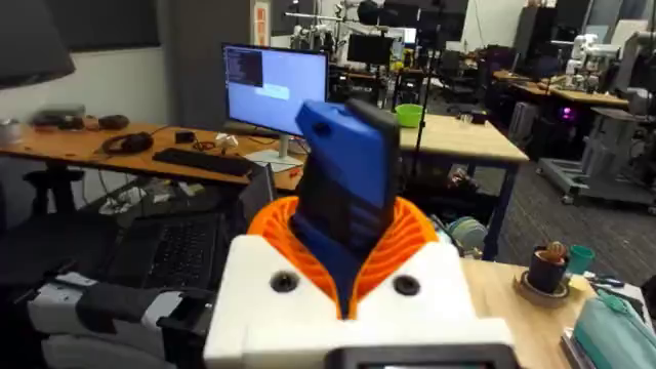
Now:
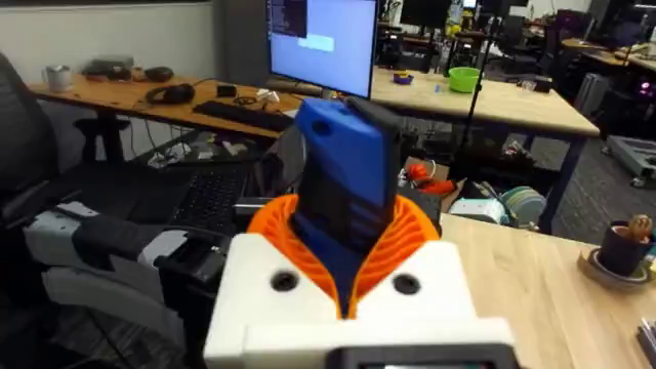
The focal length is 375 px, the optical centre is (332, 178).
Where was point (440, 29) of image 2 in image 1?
[384, 65]
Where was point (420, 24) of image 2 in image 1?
[366, 61]
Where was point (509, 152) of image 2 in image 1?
[455, 179]
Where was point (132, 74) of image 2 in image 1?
[85, 123]
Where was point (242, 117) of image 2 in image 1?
[203, 163]
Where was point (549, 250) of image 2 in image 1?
[489, 275]
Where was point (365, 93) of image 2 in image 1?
hidden
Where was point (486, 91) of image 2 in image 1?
[429, 126]
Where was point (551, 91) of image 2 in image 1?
[486, 123]
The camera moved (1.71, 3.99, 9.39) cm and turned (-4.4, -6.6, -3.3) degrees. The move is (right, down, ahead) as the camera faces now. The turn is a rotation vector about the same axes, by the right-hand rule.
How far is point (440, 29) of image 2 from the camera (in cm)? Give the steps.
In image 1: (384, 65)
Lens distortion: small
Corrected for the turn = (384, 65) rotated by (4.4, 6.6, 3.3) degrees = (439, 34)
Parallax in y = 34 − 29 = 5 px, too small to triangulate
Depth by eye ≈ 486.3 cm
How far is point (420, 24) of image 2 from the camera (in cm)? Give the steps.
In image 1: (366, 61)
Lens distortion: small
Corrected for the turn = (366, 61) rotated by (4.4, 6.6, 3.3) degrees = (420, 30)
Parallax in y = 30 − 24 = 6 px, too small to triangulate
Depth by eye ≈ 488.2 cm
